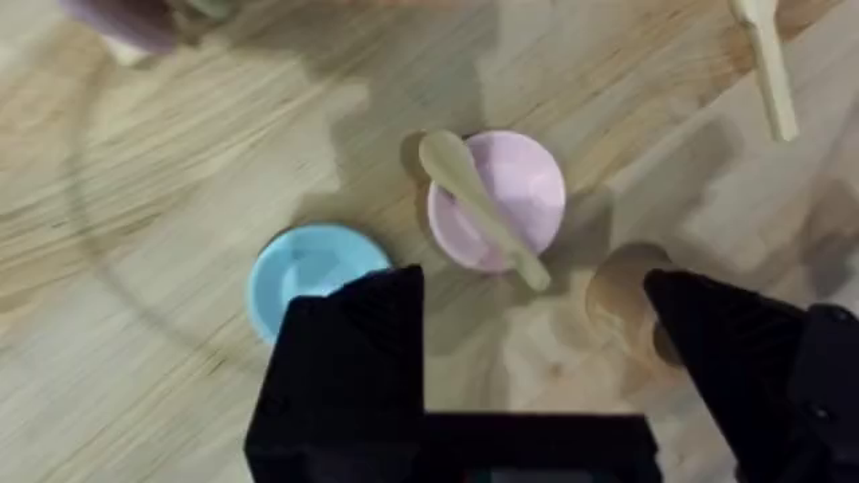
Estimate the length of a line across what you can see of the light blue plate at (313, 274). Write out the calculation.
Actual span ≈ 7.1 cm
Edge pixels: (248, 307), (361, 234)
Span in pixels = sqrt((361 - 248)^2 + (307 - 234)^2) = 135 px
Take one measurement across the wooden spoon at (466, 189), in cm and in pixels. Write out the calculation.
Actual span ≈ 10.5 cm
Edge pixels: (428, 132), (530, 286)
Span in pixels = sqrt((530 - 428)^2 + (286 - 132)^2) = 185 px
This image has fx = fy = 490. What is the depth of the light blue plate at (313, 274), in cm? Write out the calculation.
Depth = focal length * actual span / span in pixels = 490 * 7.1 / 135 = 25.8 cm
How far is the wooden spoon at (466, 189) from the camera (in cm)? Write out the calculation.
Depth = focal length * actual span / span in pixels = 490 * 10.5 / 185 = 27.8 cm
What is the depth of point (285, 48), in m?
0.243
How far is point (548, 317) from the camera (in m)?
0.307
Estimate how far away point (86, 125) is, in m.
0.235
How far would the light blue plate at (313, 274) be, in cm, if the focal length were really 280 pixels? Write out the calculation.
Depth = focal length * actual span / span in pixels = 280 * 7.1 / 135 = 14.7 cm
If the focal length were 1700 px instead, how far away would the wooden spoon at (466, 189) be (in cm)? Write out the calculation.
Depth = focal length * actual span / span in pixels = 1700 * 10.5 / 185 = 96.5 cm
